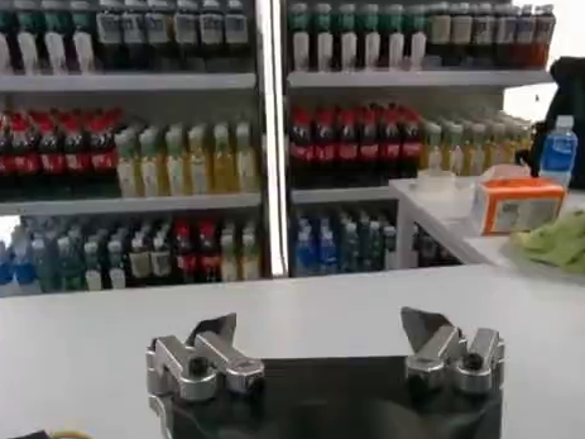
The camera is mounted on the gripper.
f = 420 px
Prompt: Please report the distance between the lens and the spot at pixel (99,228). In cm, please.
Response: It's about 148.9 centimetres away.

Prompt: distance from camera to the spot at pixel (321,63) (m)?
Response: 1.292 metres or so.

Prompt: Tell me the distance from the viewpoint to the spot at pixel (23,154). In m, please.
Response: Around 1.261 metres.

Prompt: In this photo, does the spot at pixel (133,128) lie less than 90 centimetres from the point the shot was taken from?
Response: No

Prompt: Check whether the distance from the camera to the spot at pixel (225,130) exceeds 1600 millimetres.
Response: No

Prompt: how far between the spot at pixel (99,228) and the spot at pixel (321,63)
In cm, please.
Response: It comes to 93.8 centimetres.

